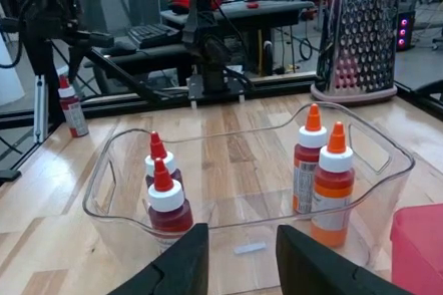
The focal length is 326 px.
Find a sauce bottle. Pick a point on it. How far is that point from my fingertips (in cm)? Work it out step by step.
Where the fingertips would meet: at (244, 237), depth ~ 10.9 cm
Sauce bottle: at (72, 108), depth ~ 63.4 cm
Ahead = object depth - fingertip depth = 63.4 - 10.9 = 52.5 cm
Right of the fingertips ~ -28.5 cm
Down from the fingertips ~ -16.1 cm
Distance = sqrt(ahead**2 + right**2 + down**2) = sqrt(52.5**2 + (-28.5)**2 + (-16.1)**2) = 61.9 cm
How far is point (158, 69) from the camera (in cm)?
108.9
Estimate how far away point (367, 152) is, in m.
0.481
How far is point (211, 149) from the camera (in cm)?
54.5
